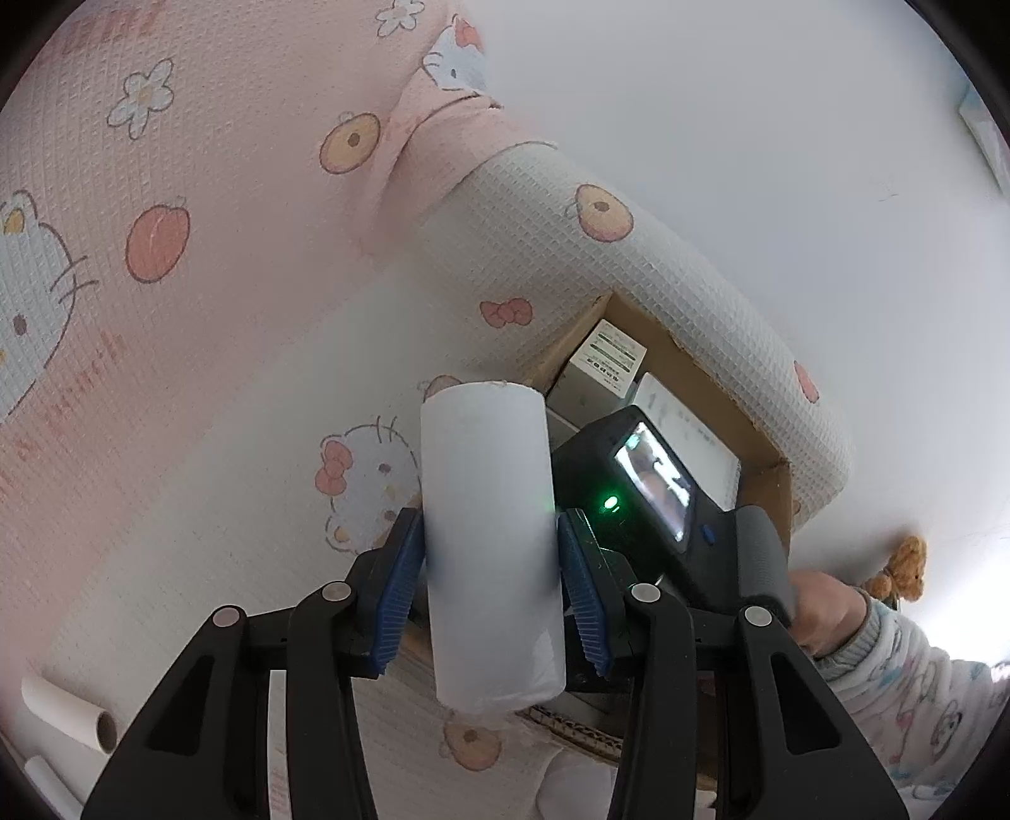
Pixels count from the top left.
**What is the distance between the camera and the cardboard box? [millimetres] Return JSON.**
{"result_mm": 317}

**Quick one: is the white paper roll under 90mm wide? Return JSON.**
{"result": true}

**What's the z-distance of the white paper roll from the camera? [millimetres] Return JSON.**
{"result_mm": 101}

